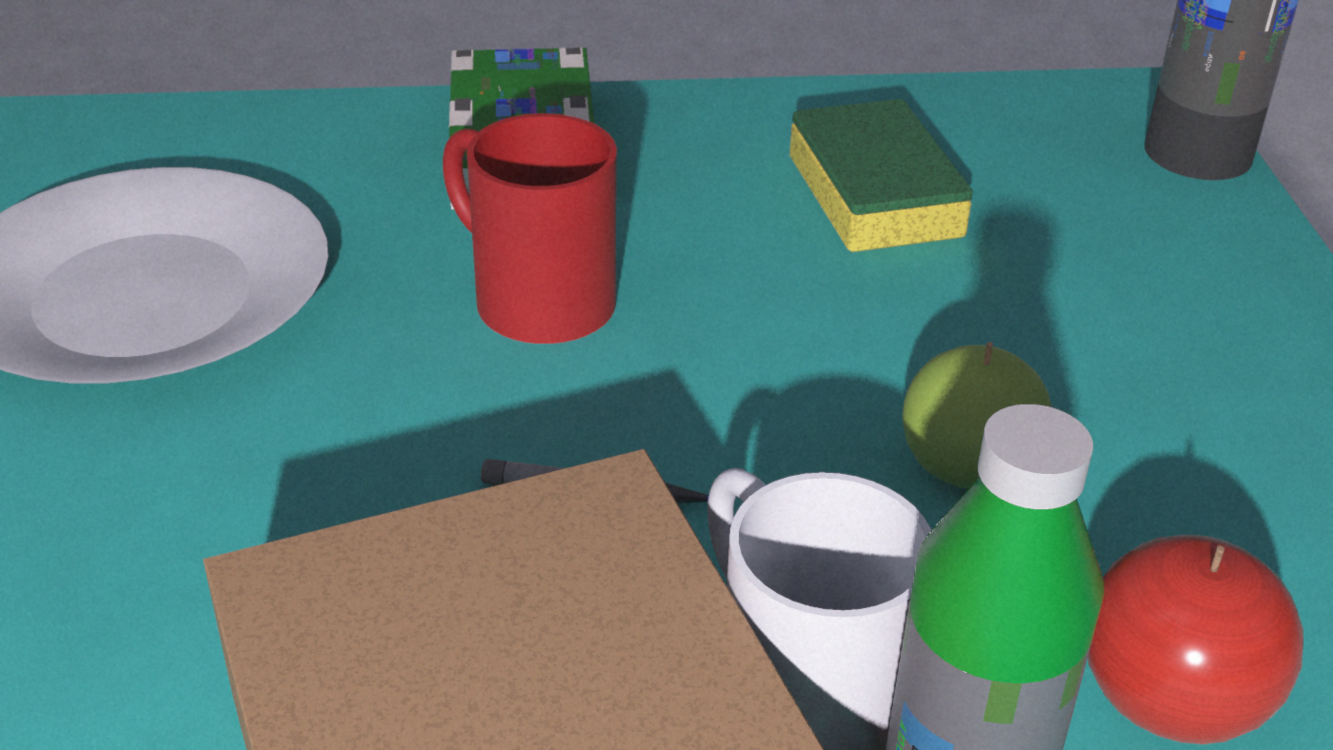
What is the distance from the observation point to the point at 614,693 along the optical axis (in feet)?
1.682

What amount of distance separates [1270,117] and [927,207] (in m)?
1.948

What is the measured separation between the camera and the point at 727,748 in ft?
1.629

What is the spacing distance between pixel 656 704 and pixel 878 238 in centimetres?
38.5

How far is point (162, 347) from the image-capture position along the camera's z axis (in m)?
0.757

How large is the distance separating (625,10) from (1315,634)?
232.6 centimetres

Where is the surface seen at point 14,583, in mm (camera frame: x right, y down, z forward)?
(-257, 82, 643)

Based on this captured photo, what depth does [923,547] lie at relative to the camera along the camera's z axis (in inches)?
19.34

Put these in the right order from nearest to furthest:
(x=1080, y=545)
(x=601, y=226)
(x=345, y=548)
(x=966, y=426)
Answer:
(x=1080, y=545) → (x=345, y=548) → (x=966, y=426) → (x=601, y=226)

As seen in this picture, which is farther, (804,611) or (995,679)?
(804,611)

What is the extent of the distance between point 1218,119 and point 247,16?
2.199m

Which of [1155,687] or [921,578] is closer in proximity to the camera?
[921,578]

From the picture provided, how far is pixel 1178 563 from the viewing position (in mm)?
569

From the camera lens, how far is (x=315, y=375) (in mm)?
750

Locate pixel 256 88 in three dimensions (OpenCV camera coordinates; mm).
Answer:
(-647, -452, 2577)

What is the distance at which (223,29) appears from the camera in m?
2.733

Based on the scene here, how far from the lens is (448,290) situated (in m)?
0.805
